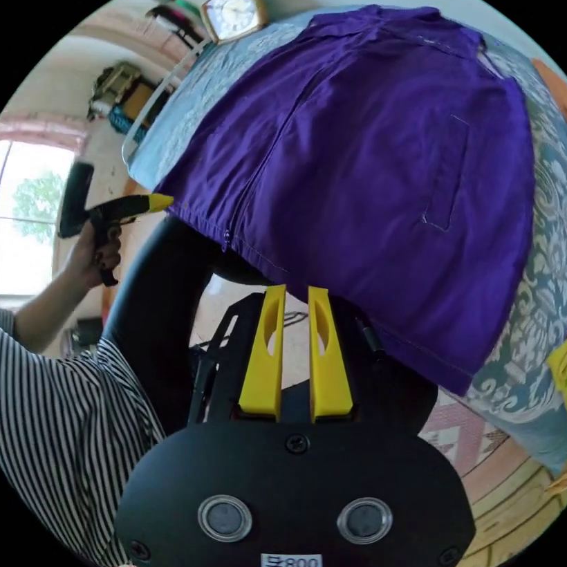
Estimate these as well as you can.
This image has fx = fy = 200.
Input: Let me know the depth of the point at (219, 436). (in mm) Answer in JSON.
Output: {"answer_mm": 44}
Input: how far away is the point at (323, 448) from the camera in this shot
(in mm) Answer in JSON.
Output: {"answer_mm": 40}
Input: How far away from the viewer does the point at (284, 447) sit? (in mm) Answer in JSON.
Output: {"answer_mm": 41}
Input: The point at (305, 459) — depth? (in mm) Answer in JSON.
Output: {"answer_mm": 38}
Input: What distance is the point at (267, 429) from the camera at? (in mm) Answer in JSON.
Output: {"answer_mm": 45}
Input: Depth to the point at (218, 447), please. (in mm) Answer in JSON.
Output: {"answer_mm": 41}
